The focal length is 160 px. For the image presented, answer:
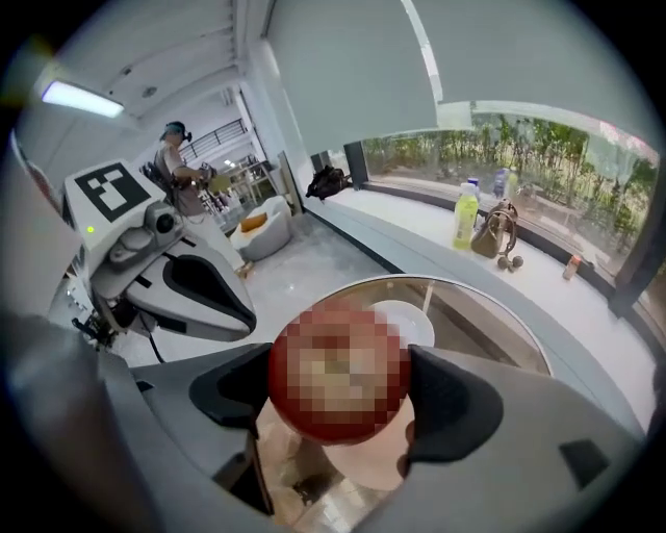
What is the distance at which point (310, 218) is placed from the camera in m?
2.37

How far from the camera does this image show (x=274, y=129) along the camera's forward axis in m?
1.75

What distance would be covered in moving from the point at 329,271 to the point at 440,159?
1.13 meters

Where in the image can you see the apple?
[339,380]

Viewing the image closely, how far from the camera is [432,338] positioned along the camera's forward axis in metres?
0.26

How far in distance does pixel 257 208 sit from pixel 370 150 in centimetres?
172.2

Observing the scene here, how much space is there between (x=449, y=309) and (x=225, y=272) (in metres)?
0.41

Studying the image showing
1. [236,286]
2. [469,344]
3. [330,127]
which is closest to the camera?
[236,286]

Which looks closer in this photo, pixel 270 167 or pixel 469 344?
pixel 469 344

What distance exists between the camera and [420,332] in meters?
0.28

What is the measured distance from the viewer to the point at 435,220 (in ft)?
2.29

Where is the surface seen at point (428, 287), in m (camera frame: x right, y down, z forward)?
(0.235, 0.048, 0.361)

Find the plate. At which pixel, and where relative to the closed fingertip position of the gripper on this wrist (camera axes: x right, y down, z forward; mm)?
(412,319), offset (174, 55, 203)

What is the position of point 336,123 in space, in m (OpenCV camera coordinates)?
(0.015, -1.175, 1.004)

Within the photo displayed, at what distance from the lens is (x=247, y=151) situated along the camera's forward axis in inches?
227.67

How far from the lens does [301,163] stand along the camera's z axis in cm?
192.8

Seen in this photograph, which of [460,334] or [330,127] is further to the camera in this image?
[330,127]

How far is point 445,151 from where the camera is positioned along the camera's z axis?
65.2 centimetres

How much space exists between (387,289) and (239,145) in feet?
29.35
